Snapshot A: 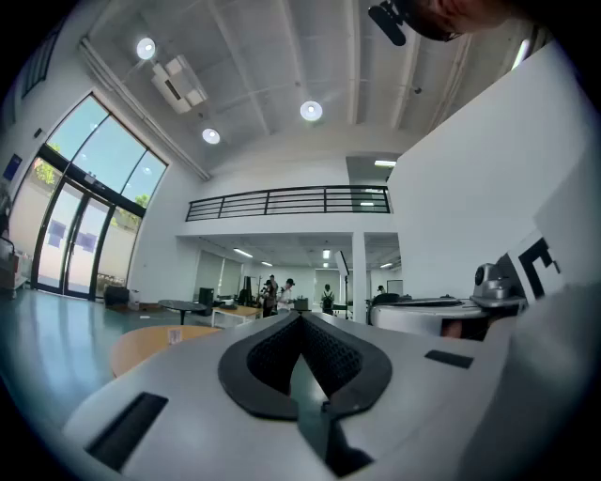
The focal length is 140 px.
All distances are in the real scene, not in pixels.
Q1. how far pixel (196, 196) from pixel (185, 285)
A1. roughly 3.01 meters

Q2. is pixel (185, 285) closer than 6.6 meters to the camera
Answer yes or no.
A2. yes

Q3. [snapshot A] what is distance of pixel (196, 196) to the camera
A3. About 4.17 meters from the camera.

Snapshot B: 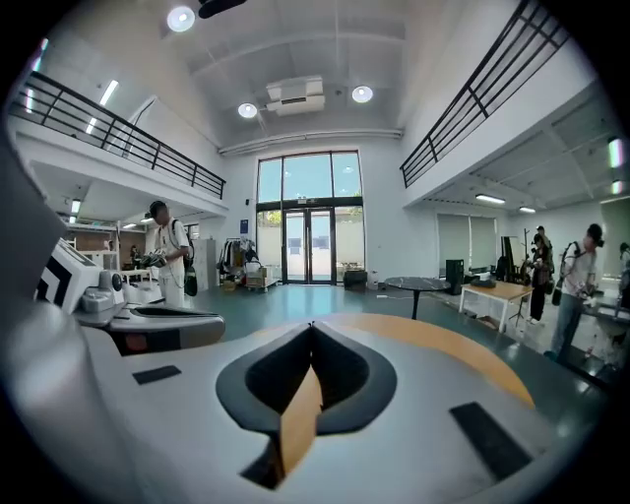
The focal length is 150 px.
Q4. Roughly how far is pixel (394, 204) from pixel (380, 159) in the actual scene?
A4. 1.40 meters or so.

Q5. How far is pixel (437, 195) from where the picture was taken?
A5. That's 3.12 meters.

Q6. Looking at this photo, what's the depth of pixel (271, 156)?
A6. It's 4.29 meters away.

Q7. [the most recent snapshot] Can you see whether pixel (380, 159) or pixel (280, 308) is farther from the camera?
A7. I'd go with pixel (380, 159).

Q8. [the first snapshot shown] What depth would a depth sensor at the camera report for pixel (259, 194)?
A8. 3.55 meters from the camera.

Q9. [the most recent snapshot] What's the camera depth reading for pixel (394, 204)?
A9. It's about 3.71 meters away.

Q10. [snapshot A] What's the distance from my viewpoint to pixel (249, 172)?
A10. The camera is 3.90 meters from pixel (249, 172).

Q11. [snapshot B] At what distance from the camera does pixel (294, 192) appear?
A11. Looks like 4.34 meters.

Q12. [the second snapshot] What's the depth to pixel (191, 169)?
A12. It's 3.06 meters away.

